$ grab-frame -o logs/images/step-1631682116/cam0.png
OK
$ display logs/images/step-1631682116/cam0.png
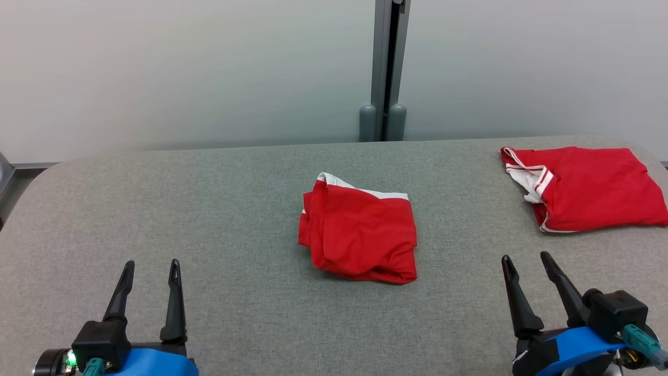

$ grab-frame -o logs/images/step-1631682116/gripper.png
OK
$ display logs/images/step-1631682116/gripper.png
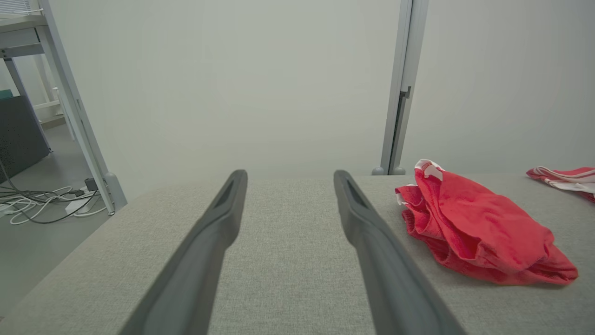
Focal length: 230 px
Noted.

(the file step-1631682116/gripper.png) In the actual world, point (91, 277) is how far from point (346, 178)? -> about 36.2 centimetres
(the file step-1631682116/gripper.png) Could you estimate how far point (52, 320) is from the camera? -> about 22.7 centimetres
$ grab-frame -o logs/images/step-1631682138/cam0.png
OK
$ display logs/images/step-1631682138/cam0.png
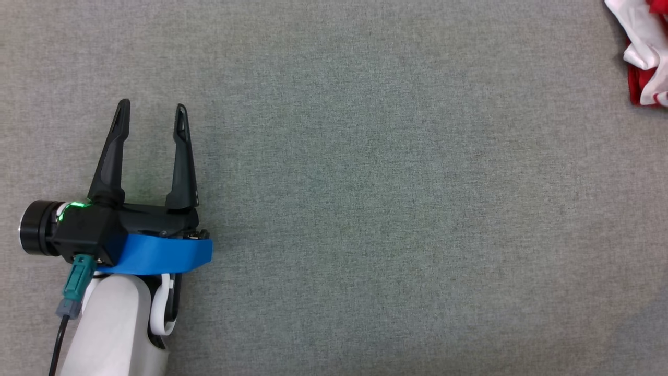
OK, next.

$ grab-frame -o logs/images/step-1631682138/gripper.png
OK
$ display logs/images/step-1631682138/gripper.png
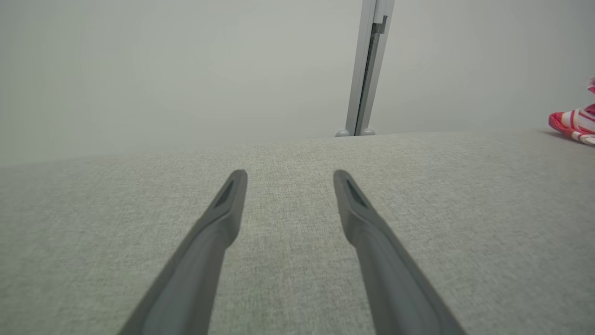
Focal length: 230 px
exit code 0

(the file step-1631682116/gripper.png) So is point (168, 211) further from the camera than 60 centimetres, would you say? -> no
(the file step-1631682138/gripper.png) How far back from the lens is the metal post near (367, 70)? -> about 54.7 centimetres
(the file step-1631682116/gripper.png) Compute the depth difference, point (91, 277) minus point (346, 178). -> about 18.0 centimetres
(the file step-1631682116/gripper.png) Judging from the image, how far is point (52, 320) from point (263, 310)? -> about 23.1 centimetres
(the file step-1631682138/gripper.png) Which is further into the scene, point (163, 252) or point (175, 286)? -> point (163, 252)
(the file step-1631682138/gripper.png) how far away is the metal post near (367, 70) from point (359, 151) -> about 37.5 centimetres
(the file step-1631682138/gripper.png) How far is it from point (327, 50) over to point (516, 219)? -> about 45.1 centimetres
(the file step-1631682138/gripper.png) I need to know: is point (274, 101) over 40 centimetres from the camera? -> yes
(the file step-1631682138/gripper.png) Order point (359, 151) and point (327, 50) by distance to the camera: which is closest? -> point (359, 151)
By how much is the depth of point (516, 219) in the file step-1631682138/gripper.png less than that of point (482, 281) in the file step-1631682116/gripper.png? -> 8.1 centimetres
